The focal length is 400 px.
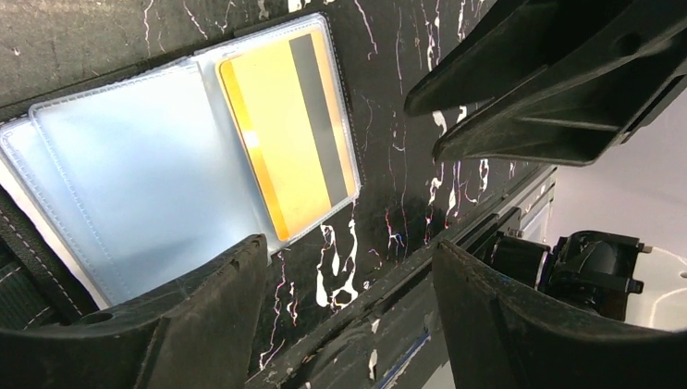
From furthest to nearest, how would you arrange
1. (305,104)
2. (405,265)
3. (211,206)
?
(405,265) > (305,104) > (211,206)

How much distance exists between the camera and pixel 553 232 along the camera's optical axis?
702 millimetres

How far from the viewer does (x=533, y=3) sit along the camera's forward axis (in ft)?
0.543

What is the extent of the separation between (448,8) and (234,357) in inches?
11.33

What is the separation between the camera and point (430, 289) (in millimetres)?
373

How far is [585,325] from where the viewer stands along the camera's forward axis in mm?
67

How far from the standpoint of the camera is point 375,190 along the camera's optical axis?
0.268m

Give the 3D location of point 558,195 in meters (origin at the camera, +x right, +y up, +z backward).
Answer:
(0.372, -0.002, -0.676)

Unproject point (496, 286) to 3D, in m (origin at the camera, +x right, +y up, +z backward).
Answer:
(0.037, -0.022, -0.095)

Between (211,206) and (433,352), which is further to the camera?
(433,352)

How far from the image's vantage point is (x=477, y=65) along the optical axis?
180mm

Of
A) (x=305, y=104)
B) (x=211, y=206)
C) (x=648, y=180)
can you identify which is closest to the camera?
(x=211, y=206)

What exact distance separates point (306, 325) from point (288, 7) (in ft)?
0.562

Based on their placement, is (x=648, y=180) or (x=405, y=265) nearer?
(x=405, y=265)

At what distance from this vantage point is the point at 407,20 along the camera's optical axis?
0.859 ft

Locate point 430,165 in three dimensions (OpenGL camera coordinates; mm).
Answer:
(71, 23, -323)

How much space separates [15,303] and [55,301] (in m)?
0.010

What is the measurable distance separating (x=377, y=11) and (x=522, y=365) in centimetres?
21.7

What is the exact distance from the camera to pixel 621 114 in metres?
0.169

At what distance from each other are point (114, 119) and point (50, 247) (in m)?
0.044

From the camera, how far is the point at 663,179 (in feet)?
1.868

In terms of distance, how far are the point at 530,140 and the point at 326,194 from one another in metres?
0.103
